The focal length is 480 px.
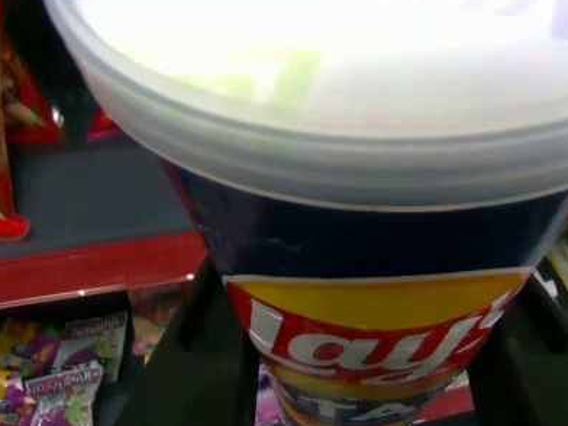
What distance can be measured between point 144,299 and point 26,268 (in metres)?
0.481

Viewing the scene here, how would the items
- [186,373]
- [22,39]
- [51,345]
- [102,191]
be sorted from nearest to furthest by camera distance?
[186,373], [102,191], [22,39], [51,345]

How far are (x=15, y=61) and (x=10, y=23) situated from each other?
0.055 meters

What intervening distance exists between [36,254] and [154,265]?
8.7 centimetres

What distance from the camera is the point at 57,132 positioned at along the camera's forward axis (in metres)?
0.506

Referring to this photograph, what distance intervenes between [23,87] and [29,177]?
0.106m

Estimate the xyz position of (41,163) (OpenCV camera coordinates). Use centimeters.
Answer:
(-23.1, -4.8, 47.2)

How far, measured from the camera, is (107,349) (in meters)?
0.770

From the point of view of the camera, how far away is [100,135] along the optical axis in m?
0.502

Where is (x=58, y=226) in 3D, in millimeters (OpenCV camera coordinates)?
(-179, 11, 392)

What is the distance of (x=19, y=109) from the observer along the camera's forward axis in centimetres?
48.8

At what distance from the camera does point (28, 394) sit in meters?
0.699

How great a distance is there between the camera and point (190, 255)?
37.7cm

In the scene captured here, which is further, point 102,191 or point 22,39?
point 22,39

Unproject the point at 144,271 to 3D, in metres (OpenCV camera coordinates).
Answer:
(-0.108, 0.046, 0.377)

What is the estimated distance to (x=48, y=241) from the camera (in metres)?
0.379

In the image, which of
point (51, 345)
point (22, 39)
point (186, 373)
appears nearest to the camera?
point (186, 373)

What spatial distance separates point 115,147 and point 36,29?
0.187m

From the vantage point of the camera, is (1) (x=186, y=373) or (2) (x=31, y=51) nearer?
(1) (x=186, y=373)

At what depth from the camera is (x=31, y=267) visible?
37.0cm

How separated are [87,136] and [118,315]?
1.383 ft

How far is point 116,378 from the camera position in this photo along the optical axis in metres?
0.730

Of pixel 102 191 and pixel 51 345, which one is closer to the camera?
pixel 102 191
